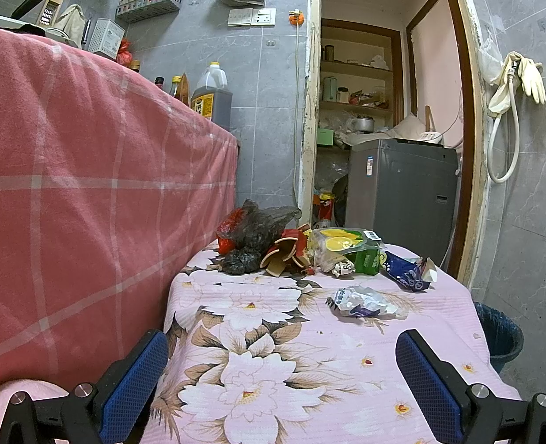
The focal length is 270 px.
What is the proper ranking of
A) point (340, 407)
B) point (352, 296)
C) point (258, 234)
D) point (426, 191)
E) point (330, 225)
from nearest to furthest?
1. point (340, 407)
2. point (352, 296)
3. point (258, 234)
4. point (426, 191)
5. point (330, 225)

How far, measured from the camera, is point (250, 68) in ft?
2.719

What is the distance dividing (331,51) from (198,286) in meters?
2.317

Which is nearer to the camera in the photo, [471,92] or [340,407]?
[340,407]

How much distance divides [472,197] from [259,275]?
988 mm

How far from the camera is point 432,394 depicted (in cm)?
6.6

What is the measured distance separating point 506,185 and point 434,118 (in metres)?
0.896

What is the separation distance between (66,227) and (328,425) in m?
0.239

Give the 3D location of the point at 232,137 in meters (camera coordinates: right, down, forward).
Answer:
(-0.113, -0.237, 0.722)

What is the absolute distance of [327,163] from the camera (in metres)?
2.041

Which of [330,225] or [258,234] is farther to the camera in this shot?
[330,225]

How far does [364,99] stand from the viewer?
6.613 ft

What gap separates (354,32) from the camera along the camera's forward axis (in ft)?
6.070

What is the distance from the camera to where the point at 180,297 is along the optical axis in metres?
0.305

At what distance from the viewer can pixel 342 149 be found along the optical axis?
1992mm

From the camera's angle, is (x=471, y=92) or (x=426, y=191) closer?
(x=471, y=92)

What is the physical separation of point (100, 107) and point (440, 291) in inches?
18.18

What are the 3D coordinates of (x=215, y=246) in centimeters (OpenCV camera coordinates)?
(-11.2, 4.7, 51.6)

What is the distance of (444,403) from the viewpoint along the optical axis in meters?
0.057

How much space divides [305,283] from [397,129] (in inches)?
73.85

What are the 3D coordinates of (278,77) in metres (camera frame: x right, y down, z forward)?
(0.017, -0.494, 0.832)

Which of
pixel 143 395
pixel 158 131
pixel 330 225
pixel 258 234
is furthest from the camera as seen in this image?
pixel 330 225

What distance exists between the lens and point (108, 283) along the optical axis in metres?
0.223
